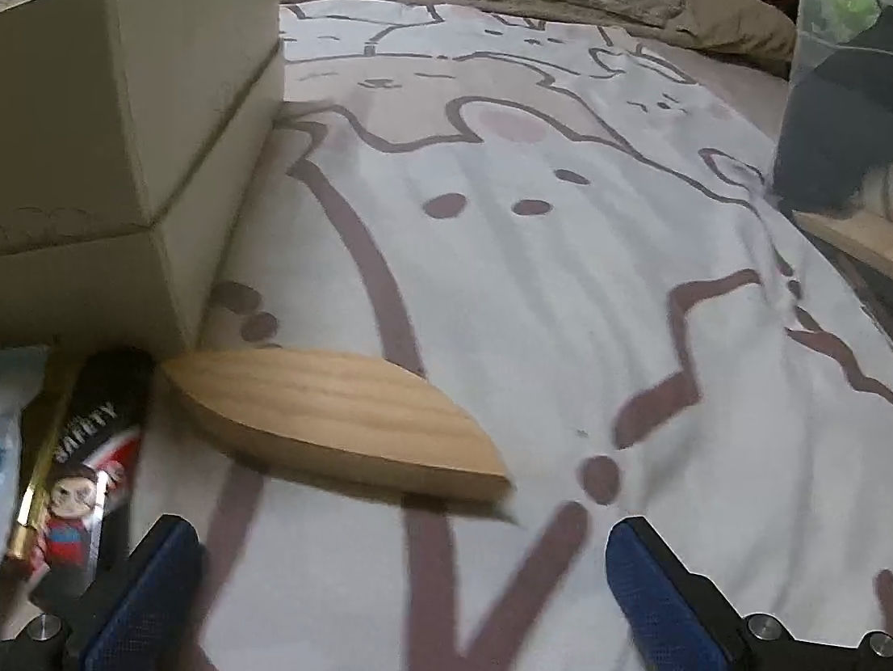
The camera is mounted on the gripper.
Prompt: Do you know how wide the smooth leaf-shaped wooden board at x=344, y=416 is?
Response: 0.034 m.

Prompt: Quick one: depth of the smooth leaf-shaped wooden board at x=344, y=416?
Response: 0.121 m.

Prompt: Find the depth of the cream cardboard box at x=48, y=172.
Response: 0.094 m.

